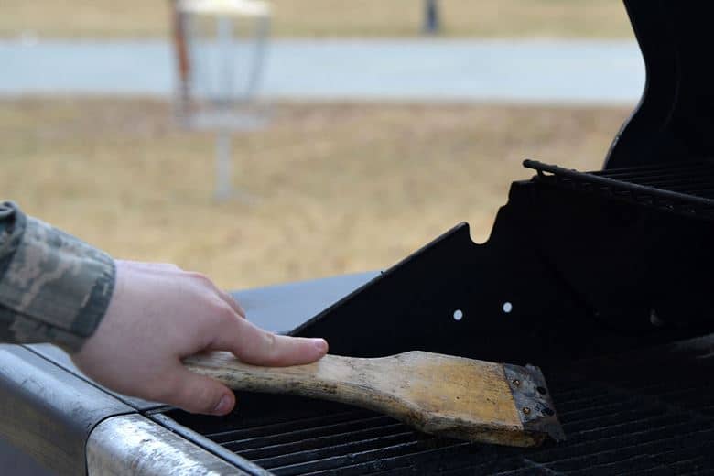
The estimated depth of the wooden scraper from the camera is 1.39 m.
